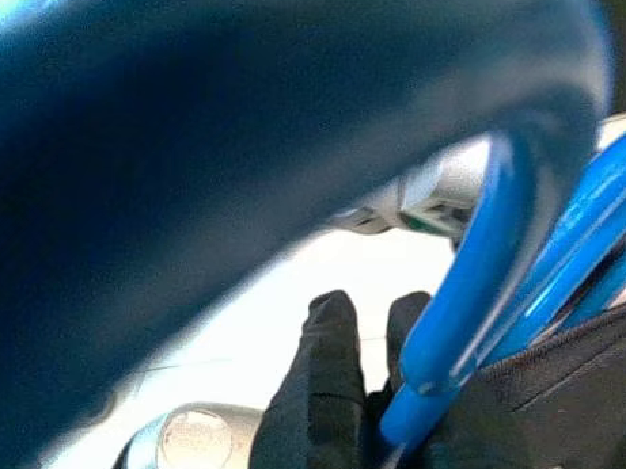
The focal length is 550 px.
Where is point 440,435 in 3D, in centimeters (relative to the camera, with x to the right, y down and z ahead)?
(1.5, 2.4, 6.4)

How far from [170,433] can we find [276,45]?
36.2 cm

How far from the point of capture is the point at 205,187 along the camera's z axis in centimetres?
4.0

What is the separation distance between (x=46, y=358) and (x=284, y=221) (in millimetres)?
22

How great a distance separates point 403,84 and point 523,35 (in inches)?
0.47

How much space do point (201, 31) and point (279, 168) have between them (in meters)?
0.011

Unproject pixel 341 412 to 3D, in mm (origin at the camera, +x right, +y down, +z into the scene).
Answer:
(4, 22, 67)

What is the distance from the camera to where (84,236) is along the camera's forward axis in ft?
0.126

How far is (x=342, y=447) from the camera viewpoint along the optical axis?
2.47 inches

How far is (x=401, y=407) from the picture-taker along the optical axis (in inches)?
2.54

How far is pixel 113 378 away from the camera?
0.142 feet

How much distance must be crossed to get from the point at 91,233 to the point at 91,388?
0.013 meters

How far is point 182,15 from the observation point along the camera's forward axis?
37 millimetres

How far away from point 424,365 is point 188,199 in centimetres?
3.5

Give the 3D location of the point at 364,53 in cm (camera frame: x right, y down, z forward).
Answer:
(0.4, -1.3, 4.0)

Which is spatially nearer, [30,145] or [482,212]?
[30,145]

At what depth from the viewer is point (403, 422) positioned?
64 mm

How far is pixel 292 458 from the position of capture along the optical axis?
0.206ft

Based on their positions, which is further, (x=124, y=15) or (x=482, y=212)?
(x=482, y=212)

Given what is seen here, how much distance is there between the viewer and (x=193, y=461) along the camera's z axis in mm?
347

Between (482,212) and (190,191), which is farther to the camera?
(482,212)
